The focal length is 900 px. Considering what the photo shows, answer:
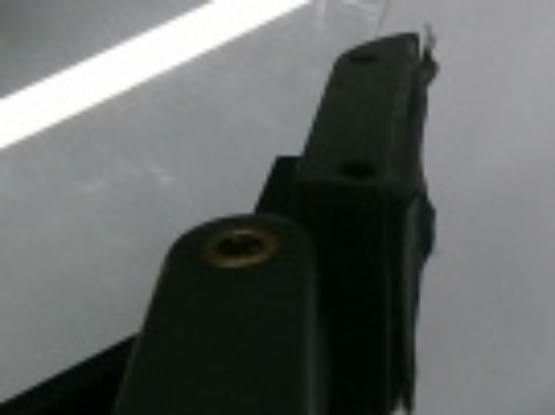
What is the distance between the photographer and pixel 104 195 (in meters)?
0.166

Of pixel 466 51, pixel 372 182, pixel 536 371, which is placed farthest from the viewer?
pixel 466 51

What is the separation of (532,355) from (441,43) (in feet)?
0.224

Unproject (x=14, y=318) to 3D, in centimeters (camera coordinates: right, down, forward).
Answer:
(-4.0, 1.7, 15.5)

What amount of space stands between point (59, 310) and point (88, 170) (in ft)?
0.086

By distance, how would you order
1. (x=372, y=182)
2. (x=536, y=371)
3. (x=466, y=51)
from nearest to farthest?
(x=372, y=182) → (x=536, y=371) → (x=466, y=51)

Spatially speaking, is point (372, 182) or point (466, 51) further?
point (466, 51)

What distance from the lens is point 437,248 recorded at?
6.21 inches

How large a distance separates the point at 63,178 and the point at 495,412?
84 millimetres

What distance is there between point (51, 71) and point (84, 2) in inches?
0.72

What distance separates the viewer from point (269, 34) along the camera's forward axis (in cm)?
18.3

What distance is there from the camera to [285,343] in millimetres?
67

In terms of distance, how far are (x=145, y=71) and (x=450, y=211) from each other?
64 mm

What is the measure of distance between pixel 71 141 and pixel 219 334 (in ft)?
0.361

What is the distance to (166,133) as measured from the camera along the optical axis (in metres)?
0.172

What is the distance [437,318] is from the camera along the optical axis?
0.496 feet

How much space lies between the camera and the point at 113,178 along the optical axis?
16.7 centimetres

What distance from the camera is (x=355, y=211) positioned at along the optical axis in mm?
80

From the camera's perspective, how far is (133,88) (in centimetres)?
17.7

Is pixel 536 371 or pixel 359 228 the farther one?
pixel 536 371

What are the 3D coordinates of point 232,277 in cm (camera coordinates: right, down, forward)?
(-0.3, 0.5, 7.4)

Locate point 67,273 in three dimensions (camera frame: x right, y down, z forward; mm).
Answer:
(-33, 10, 158)
